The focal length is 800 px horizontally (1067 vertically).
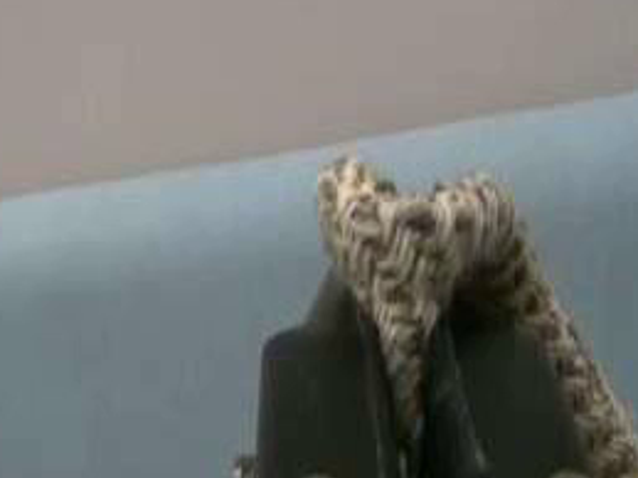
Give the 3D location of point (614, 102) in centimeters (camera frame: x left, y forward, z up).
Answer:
(-17.8, 48.9, 6.1)

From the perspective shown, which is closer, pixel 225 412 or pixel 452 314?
pixel 452 314

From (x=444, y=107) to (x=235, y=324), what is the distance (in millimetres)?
189

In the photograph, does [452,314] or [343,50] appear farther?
[343,50]

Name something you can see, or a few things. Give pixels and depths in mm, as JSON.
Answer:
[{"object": "beige knit", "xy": [429, 259], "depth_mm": 120}]

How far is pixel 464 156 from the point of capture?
19.53 inches

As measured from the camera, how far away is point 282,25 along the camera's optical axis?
593 mm

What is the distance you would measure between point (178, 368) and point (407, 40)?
0.236 metres

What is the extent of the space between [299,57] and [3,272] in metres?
0.241

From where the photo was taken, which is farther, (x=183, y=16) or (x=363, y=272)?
(x=183, y=16)

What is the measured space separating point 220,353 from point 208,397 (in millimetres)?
27

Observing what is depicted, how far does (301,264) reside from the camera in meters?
0.511

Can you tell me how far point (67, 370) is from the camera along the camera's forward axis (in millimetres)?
565

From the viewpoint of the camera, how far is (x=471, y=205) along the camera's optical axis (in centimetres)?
12.4

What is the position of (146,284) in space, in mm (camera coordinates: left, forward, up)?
(117, 538, -24)

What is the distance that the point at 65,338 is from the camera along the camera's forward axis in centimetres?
56.0

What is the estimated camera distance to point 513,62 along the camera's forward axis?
56.4cm

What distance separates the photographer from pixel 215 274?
0.525m
